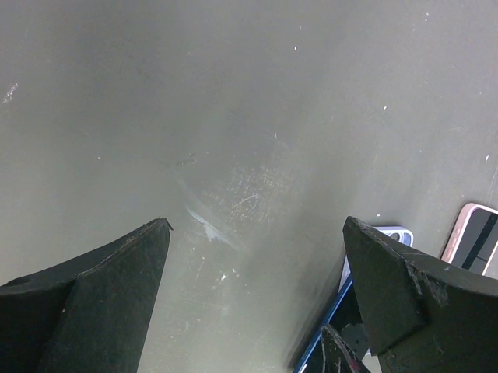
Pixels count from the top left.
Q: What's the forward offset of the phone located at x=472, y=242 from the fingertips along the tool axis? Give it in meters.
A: about 0.101 meters
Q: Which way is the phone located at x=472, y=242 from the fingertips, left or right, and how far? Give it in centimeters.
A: right by 26.0 centimeters
